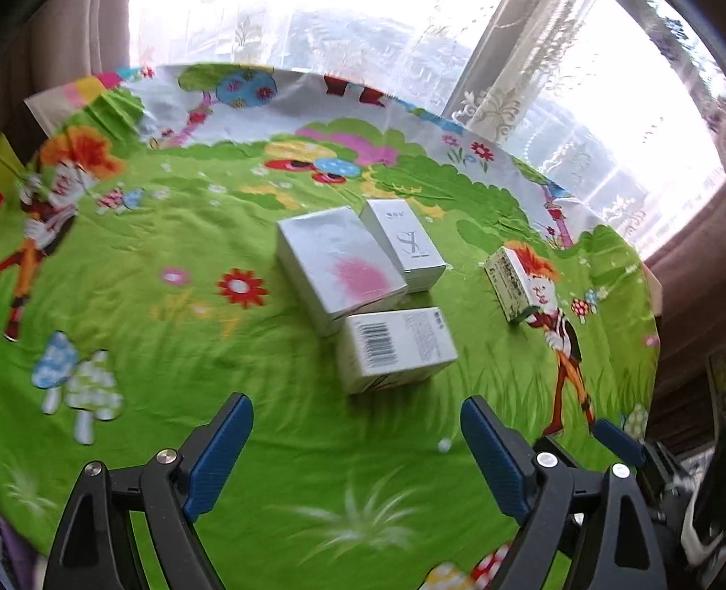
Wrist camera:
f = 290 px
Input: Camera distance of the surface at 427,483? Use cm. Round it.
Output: 17
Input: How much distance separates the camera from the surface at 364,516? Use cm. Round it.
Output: 15
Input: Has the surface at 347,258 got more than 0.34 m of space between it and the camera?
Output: no
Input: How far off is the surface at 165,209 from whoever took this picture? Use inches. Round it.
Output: 9
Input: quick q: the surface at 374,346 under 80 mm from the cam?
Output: no
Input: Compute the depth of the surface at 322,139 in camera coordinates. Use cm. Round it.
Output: 36
